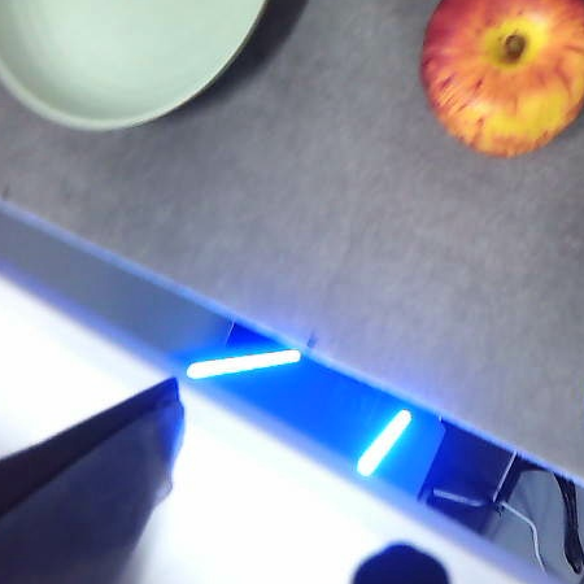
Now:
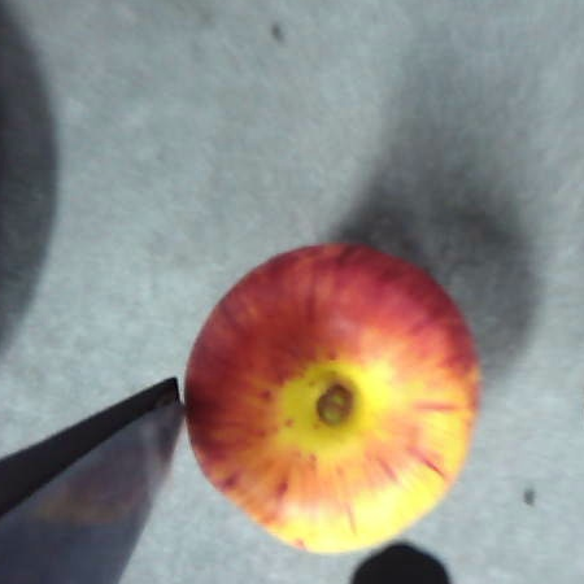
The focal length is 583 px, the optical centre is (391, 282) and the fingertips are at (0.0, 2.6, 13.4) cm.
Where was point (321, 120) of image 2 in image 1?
out of view
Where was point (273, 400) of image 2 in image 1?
[481, 35]
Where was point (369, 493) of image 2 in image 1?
[528, 91]
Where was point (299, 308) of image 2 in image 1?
out of view
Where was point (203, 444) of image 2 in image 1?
[436, 58]
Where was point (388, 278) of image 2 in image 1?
out of view
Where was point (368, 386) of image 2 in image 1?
[536, 35]
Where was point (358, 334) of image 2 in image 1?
out of view
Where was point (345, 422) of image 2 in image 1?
[518, 59]
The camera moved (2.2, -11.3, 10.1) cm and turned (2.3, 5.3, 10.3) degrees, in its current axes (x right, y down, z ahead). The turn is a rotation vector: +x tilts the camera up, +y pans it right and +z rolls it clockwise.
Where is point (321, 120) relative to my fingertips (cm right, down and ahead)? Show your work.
Match in image 1: out of view, so can't triangulate
Depth by eye ≈ 18.8 cm
Right of the camera = (x - centre x) * depth / focal length = (321 - 391) * 18.8 / 583 = -2.3 cm
Down from the camera = (y - centre y) * depth / focal length = (120 - 282) * 18.8 / 583 = -5.2 cm
From the fingertips = (right, down, depth) - fingertips = (-2.3, -5.2, 18.8) - (0.0, 2.6, 13.4) = (-2.3, -7.8, 5.4) cm
Between the fingers? no
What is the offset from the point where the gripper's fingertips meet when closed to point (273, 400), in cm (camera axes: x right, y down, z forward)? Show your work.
Match in image 1: (481, 35)
Lens distortion: small
With the camera's turn undone = (481, 35) rotated by (-2.3, -5.3, -10.3) degrees = (383, 57)
Parallax in y = 57 - 400 = -343 px
Pixels from centre = 57 - 282 = -225 px
Depth = (focal length * move down - pixels from centre * move ahead) / parallax = (583 * (-11.3) - (-225) * 10.1) / (-343) = (-6587.9 - (-2272.5)) / (-343) = -4315.4 / (-343) = 12.6 cm
Right of the camera = (x - centre x) * depth / focal length = (273 - 391) * 12.6 / 583 = -2.6 cm
Down from the camera = (y - centre y) * depth / focal length = (400 - 282) * 12.6 / 583 = 2.6 cm
From the fingertips = (right, down, depth) - fingertips = (-2.6, 2.6, 12.6) - (0.0, 2.6, 13.4) = (-2.6, 0.0, -0.8) cm
Between the fingers? maybe
